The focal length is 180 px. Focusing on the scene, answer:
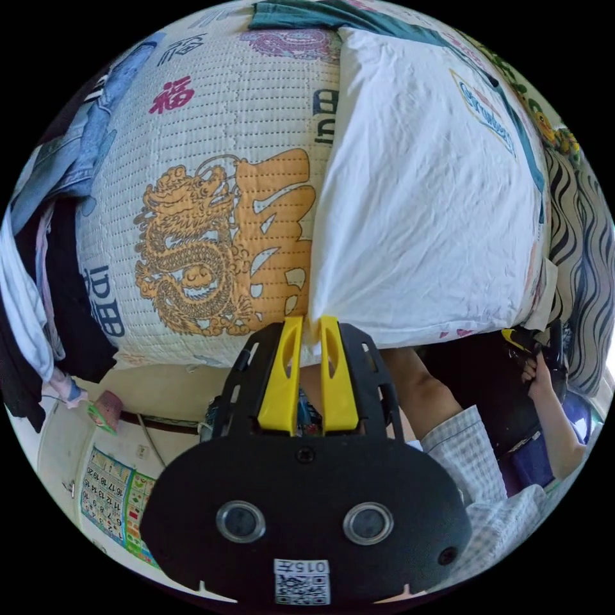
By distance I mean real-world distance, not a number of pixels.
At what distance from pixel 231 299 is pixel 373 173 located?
16.9cm

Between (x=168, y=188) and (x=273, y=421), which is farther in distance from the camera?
(x=168, y=188)

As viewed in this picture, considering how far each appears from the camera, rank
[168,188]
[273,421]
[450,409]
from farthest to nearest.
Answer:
[450,409] > [168,188] > [273,421]

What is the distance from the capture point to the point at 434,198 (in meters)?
0.14

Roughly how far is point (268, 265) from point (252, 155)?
3.67 inches

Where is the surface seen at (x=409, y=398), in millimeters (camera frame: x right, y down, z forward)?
(231, 197, 352)

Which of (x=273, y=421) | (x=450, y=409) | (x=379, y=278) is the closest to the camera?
(x=273, y=421)

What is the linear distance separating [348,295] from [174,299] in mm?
165

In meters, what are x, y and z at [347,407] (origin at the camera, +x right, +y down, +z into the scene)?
(0.015, 0.038, 0.065)

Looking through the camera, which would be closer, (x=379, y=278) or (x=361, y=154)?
(x=361, y=154)

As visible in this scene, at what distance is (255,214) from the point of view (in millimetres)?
126

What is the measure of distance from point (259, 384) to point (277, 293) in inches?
3.69

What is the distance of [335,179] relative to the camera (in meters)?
0.12

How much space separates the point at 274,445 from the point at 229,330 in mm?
134

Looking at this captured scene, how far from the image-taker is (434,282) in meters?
0.19

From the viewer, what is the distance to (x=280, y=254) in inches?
5.59

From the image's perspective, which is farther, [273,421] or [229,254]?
[229,254]

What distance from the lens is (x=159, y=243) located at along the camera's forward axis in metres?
0.11

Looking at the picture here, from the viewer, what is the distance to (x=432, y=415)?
0.28 metres

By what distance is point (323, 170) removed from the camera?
11.6cm

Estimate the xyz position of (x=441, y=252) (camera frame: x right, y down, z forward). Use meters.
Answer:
(0.152, -0.070, 0.167)

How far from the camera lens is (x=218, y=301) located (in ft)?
0.49

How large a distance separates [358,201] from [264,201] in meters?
0.08
